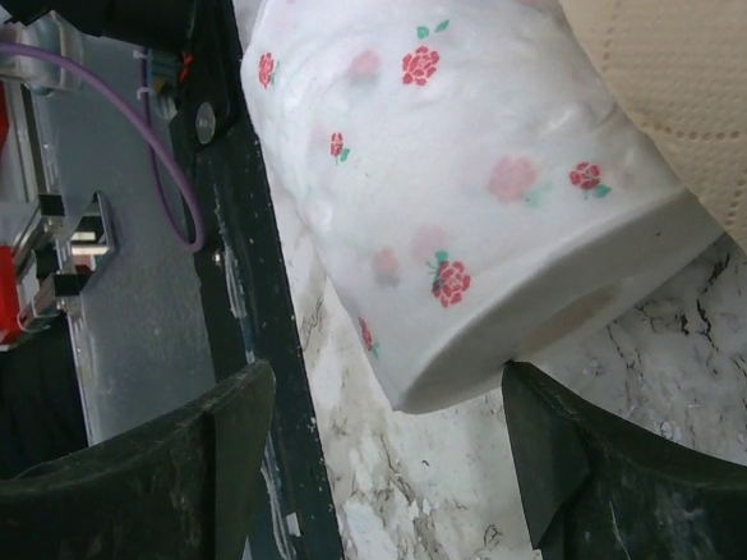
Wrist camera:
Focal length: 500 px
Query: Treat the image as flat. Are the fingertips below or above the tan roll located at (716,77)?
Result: below
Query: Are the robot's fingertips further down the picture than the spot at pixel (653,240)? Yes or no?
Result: yes
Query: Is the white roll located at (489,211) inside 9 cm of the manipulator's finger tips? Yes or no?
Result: yes
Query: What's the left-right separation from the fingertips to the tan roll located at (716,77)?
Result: 4.9 cm right
